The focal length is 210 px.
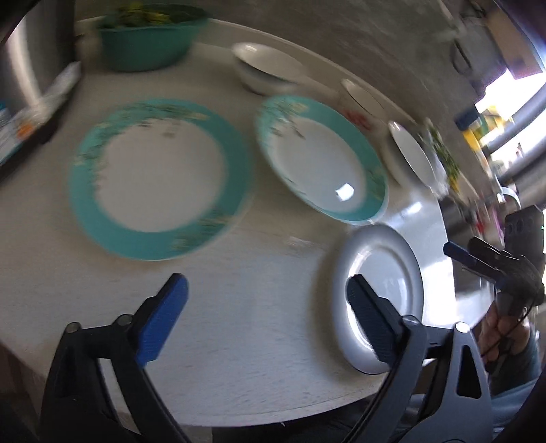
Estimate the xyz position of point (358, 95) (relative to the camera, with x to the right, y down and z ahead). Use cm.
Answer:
(21.0, -29.4, 38.9)

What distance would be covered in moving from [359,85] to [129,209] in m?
0.544

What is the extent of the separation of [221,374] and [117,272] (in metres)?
0.135

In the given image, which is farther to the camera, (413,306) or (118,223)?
(413,306)

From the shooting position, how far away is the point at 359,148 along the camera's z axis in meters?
0.337

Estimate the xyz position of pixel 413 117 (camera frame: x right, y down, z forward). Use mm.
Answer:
(446, -323, 469)

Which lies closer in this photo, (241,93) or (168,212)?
(168,212)

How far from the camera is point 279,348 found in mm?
186

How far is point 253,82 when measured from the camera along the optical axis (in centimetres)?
29.0

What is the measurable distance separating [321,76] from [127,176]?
464 millimetres

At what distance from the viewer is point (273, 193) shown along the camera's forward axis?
255mm

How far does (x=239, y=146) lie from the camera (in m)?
0.235

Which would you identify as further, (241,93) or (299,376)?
(241,93)

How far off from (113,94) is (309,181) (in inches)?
13.25

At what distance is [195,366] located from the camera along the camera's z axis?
15.1 cm

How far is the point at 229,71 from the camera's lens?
33.0cm

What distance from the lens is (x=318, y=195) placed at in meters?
0.275

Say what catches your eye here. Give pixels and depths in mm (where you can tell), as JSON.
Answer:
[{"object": "plain white plate", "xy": [392, 271], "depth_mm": 287}, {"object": "steel pot", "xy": [38, 51]}, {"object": "round white table", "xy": [239, 307], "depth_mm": 189}]
